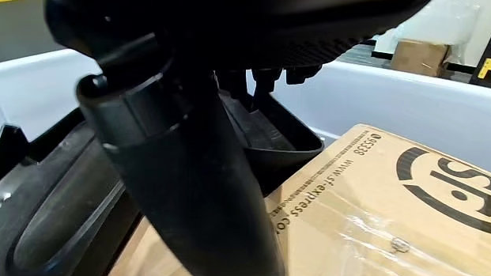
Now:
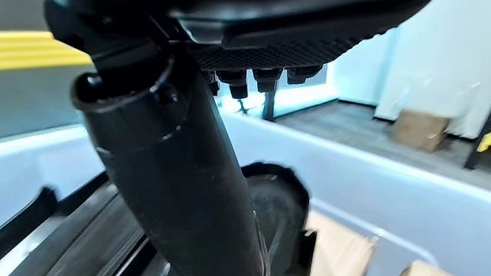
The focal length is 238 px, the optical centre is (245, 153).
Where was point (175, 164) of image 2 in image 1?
on the gripper
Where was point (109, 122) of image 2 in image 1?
on the gripper
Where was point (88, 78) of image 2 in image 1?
on the gripper
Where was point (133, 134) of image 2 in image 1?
on the gripper
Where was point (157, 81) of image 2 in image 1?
on the gripper
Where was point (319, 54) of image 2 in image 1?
on the gripper
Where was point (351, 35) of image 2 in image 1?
on the gripper
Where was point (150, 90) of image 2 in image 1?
on the gripper
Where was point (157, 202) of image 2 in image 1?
on the gripper
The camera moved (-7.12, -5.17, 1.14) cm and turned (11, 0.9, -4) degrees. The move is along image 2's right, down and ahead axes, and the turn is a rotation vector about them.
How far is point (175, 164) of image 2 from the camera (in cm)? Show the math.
Same point in image 1: it moves with the camera, so can't triangulate
Estimated depth ~ 5.8 cm
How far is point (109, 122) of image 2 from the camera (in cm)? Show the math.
Same point in image 1: it moves with the camera, so can't triangulate
Estimated depth ~ 5.2 cm
